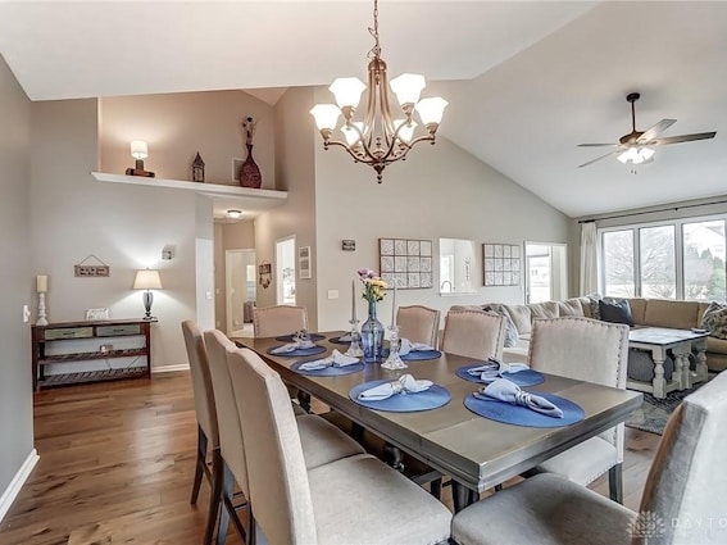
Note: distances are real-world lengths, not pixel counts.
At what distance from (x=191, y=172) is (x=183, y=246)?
1.28m

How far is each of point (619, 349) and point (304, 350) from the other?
1683mm

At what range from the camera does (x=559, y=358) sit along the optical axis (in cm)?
201

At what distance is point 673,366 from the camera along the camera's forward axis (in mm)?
4322

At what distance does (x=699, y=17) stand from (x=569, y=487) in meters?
4.19

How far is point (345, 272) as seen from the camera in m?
5.38

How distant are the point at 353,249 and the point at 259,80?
281cm

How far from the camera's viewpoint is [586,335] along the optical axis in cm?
193

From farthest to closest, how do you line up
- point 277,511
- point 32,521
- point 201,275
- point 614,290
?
1. point 614,290
2. point 201,275
3. point 32,521
4. point 277,511

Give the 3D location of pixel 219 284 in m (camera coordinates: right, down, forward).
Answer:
(-3.05, 0.25, 8.25)

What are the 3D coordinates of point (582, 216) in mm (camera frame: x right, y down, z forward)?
(4412, -1134, 7905)

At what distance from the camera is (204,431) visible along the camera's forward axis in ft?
6.98

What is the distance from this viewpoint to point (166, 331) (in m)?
5.39

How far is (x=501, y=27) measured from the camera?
2713 millimetres

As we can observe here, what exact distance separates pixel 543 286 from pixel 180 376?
7.16 metres

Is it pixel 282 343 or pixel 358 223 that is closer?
pixel 282 343

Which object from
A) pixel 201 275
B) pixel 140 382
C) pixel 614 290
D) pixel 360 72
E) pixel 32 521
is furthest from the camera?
pixel 614 290

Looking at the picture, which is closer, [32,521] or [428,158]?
[32,521]

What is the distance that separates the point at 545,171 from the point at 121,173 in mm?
6675

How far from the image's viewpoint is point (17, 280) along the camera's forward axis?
2.40m

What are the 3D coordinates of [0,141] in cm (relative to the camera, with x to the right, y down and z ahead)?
(-200, -72, 213)

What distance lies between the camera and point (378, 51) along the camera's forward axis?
2.45 meters

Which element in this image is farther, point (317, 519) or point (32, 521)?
point (32, 521)
